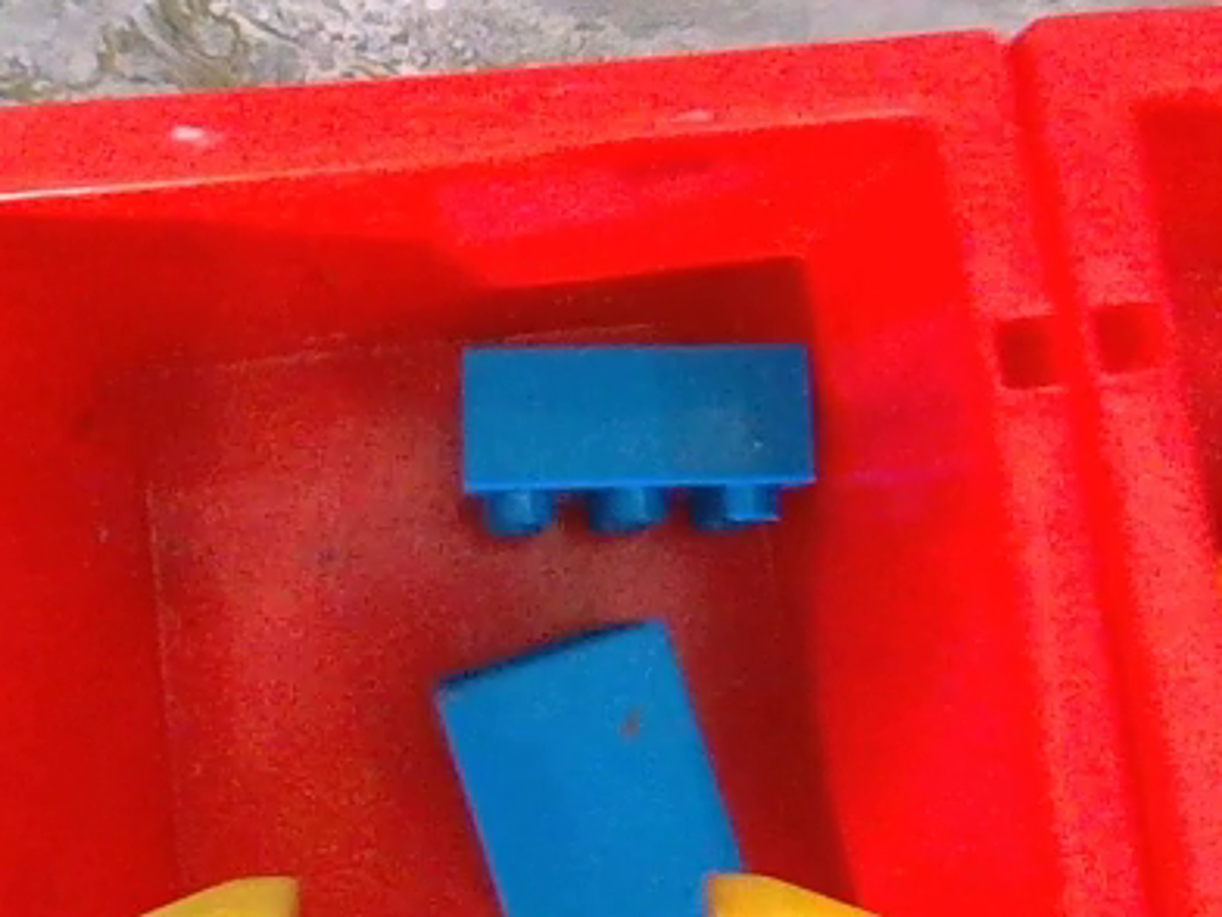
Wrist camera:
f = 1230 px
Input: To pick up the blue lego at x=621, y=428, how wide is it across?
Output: 1.0 inches.
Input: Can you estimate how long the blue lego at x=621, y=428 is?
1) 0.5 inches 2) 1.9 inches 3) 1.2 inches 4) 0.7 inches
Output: 2
